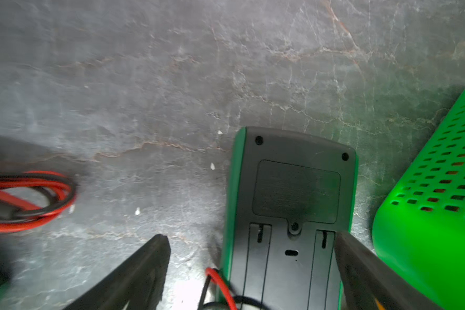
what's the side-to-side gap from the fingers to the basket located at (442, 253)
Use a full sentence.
Compared with the fingertips, the basket located at (442, 253) sits off to the side by 9.7 cm to the right.
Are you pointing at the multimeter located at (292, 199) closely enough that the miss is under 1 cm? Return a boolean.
false
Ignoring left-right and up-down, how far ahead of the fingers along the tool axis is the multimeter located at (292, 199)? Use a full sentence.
To be level with the multimeter located at (292, 199), the gripper must still advance 2.1 cm.
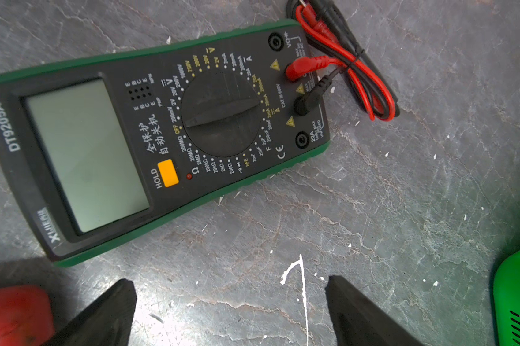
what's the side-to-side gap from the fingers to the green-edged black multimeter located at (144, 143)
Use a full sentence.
Compared with the fingertips, the green-edged black multimeter located at (144, 143) sits off to the side by 4.3 cm to the left.
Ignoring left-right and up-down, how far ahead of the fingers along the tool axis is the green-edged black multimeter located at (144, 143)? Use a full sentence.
To be level with the green-edged black multimeter located at (144, 143), the gripper must still advance 3.6 cm.
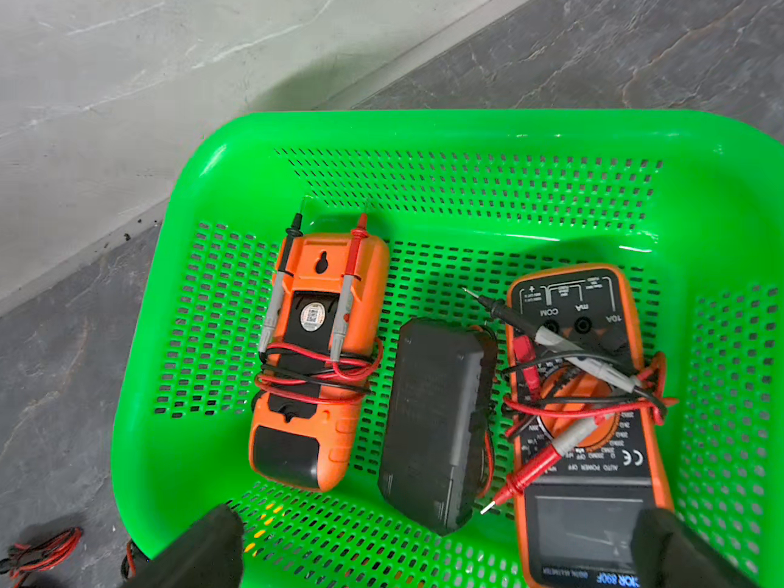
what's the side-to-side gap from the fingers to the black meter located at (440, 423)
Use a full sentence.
Compared with the fingertips, the black meter located at (440, 423) sits off to the side by 0.5 cm to the left.
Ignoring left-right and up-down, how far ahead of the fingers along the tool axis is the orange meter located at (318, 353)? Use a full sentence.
To be level with the orange meter located at (318, 353), the gripper must still advance 17.0 cm.
